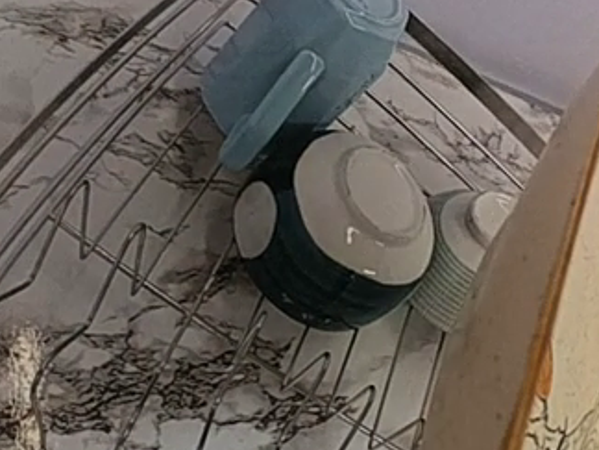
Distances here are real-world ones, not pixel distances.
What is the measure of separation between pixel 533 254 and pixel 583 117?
0.024 metres

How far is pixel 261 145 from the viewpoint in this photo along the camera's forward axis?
1.034 feet

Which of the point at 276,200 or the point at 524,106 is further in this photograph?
the point at 524,106

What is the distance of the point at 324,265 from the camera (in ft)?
1.000

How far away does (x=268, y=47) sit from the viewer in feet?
1.046

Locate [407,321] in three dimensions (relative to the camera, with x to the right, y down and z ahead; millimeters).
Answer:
(74, 66, 418)

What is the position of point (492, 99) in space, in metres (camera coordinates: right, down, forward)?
(0.125, -0.086, 0.396)

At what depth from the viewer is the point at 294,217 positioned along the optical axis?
1.006 feet

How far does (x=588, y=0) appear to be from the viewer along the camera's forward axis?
0.553m

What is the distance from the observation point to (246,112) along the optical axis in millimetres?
344

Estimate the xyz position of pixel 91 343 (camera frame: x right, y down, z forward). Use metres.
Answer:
(-0.106, 0.056, 0.300)

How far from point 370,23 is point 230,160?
10.0 centimetres

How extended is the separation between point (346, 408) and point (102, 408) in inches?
5.82

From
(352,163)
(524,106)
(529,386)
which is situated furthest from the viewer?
(524,106)

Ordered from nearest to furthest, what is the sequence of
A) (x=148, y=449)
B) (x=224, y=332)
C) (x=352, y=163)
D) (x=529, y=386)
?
(x=529, y=386)
(x=148, y=449)
(x=352, y=163)
(x=224, y=332)

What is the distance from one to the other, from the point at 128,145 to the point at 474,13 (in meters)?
0.365

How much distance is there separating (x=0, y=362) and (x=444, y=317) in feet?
0.835

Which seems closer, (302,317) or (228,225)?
(302,317)

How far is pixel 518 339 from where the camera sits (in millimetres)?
63

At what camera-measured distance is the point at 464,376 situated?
2.76 inches

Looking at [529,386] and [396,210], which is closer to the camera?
[529,386]

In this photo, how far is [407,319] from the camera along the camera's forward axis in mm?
419

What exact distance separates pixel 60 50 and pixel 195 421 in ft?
0.772
